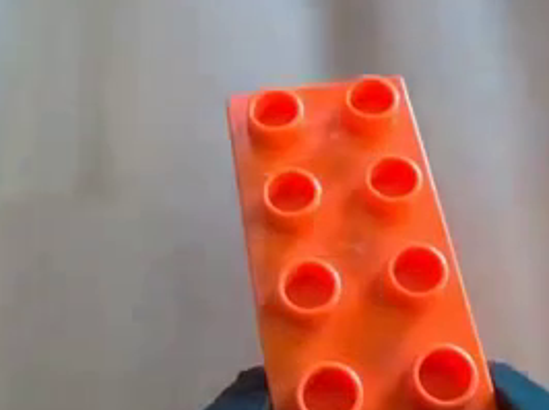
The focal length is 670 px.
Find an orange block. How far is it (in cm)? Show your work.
Pixel: (358, 248)
Edges: (252, 288), (455, 255)
Size in pixels = sqrt((455 - 252)^2 + (288 - 255)^2) = 206 px
Real size ≈ 3.1 cm
Depth = focal length * real size / size in pixels = 670 * 3.1 / 206 = 10.1 cm
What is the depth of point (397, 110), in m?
0.110
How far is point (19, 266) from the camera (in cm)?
14.4
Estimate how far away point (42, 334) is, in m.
0.138
